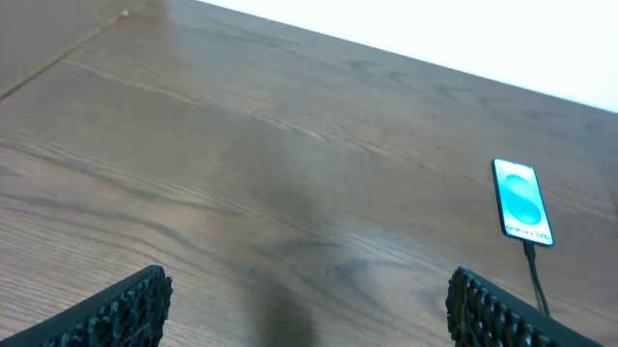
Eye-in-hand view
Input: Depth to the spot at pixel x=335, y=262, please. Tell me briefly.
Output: The spot at pixel x=335, y=262 has a depth from the camera of 0.410 metres.
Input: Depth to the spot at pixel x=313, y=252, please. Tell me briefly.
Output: The spot at pixel x=313, y=252 has a depth from the camera of 0.415 metres.
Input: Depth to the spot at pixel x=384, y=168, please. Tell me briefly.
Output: The spot at pixel x=384, y=168 has a depth from the camera of 0.521 metres.
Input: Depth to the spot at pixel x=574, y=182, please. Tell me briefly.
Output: The spot at pixel x=574, y=182 has a depth from the camera of 0.561 metres.
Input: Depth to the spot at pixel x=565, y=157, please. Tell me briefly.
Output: The spot at pixel x=565, y=157 has a depth from the camera of 0.600 metres.
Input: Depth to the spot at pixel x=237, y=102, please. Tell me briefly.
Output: The spot at pixel x=237, y=102 has a depth from the camera of 0.569 metres.
